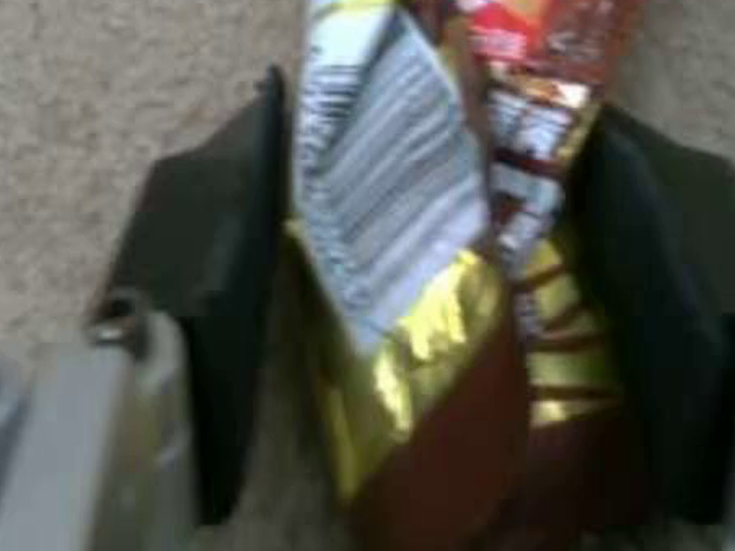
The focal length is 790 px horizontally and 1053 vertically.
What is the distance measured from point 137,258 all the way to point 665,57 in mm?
110

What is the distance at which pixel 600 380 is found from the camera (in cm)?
11.2

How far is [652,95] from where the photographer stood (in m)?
0.15

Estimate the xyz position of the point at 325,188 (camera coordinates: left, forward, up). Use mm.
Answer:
(6, 109, 9)

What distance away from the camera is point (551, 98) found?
0.11 m

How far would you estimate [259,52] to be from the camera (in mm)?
161

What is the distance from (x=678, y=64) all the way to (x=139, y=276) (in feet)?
0.37

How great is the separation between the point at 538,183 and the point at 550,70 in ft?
0.04

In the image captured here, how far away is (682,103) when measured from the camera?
0.506 ft

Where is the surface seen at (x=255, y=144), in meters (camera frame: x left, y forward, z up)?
(0.016, 0.113, 0.014)

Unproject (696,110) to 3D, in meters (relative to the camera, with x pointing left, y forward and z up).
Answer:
(-0.064, 0.154, 0.024)

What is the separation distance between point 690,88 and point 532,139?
6.2cm

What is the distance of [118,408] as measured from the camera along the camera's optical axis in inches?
2.96

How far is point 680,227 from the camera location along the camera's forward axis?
97 millimetres

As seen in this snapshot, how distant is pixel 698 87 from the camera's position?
6.10 inches

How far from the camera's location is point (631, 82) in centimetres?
15.5
